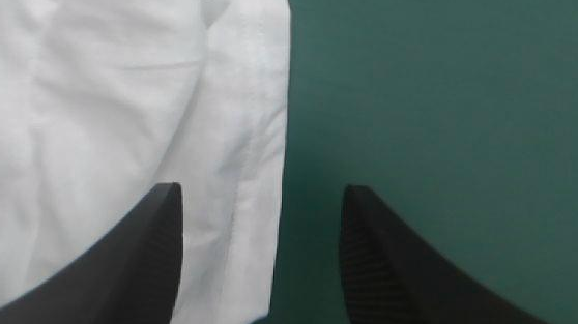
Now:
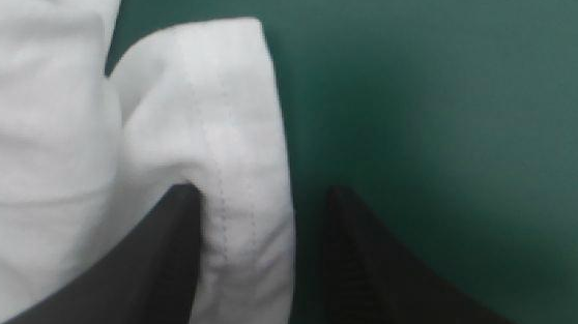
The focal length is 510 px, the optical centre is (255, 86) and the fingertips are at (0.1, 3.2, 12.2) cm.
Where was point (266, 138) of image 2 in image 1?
[280, 54]
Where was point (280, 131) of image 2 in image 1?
[288, 52]
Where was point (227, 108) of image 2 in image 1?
[261, 33]
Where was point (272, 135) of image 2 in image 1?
[284, 53]
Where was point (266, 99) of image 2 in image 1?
[284, 32]
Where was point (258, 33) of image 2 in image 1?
out of view
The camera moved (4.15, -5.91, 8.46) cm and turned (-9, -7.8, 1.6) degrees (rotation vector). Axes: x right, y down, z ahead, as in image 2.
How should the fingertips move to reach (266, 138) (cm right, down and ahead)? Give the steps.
Match in image 1: (280, 54)
Lens distortion: small
Corrected for the turn = (280, 54) rotated by (9, 7.8, -1.6) degrees = (350, -31)
Shift in y = -31 − 138 = -169 px
Pixels from centre = -31 − 86 = -117 px
Depth = (focal length × move down − pixels from centre × move ahead) ÷ shift = (510 × (-5.91) − (-117) × 8.46) ÷ (-169) = (-3014.1 − (-989.82)) ÷ (-169) = -2024.28 ÷ (-169) = 12.0 cm
Right of the camera = (x − centre x) × depth ÷ focal length = (266 − 255) × 12.0 ÷ 510 = 0.3 cm
Down from the camera = (y − centre y) × depth ÷ focal length = (138 − 86) × 12.0 ÷ 510 = 1.2 cm
Offset = (right, down, depth) − fingertips = (0.3, 1.2, 12.0) − (0.1, 3.2, 12.2) = (0.2, -2.0, -0.2) cm
Between the fingers? no
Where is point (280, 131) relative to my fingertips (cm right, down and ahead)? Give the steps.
Match in image 1: (288, 52)
Lens distortion: small
Corrected for the turn = (288, 52) rotated by (9, 7.8, -1.6) degrees = (358, -33)
Shift in y = -33 − 131 = -164 px
Pixels from centre = -33 − 86 = -119 px
Depth = (focal length × move down − pixels from centre × move ahead) ÷ shift = (510 × (-5.91) − (-119) × 8.46) ÷ (-164) = (-3014.1 − (-1006.74)) ÷ (-164) = -2007.36 ÷ (-164) = 12.2 cm
Right of the camera = (x − centre x) × depth ÷ focal length = (280 − 255) × 12.2 ÷ 510 = 0.6 cm
Down from the camera = (y − centre y) × depth ÷ focal length = (131 − 86) × 12.2 ÷ 510 = 1.1 cm
Offset = (right, down, depth) − fingertips = (0.6, 1.1, 12.2) − (0.1, 3.2, 12.2) = (0.5, -2.1, 0.0) cm
Between the fingers? no
